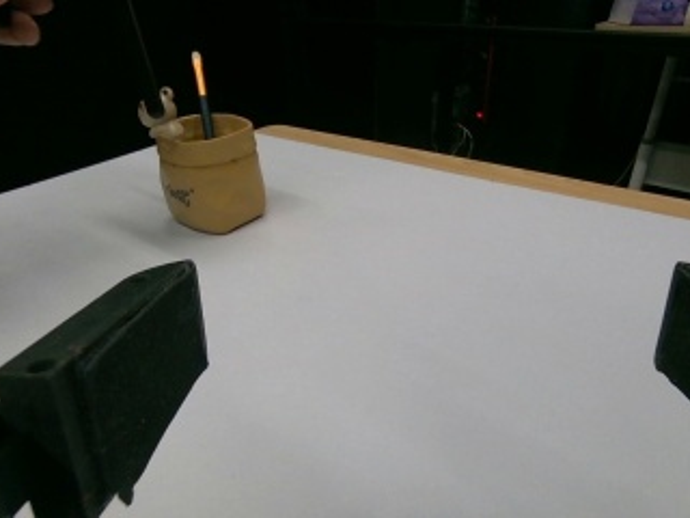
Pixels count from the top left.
Estimate depth: the thin pencil-like stick at column 199, row 91.
Roughly 385 millimeters.

Compute the norm of the vector from the pot at column 212, row 171 to the thin pencil-like stick at column 199, row 91.
Close to 76 millimeters.

For the spot at column 497, row 223 and the spot at column 458, row 497, which is farther from the camera?
The spot at column 497, row 223 lies farther out.

Which is at a greater distance from the camera, the spot at column 684, row 460 or the pot at column 212, row 171?
Farther: the pot at column 212, row 171

What's the distance between the spot at column 147, row 473 and the spot at column 205, row 443?
Approximately 24 millimeters.

How distant is the spot at column 333, row 262 from the spot at column 458, row 497?
That's roughly 189 millimeters.

Please report the distance between the lens and the spot at column 333, row 262.
It's 335 millimeters away.

How far is the spot at column 147, row 473 from me, looking through this camera?
Maybe 201 millimeters.

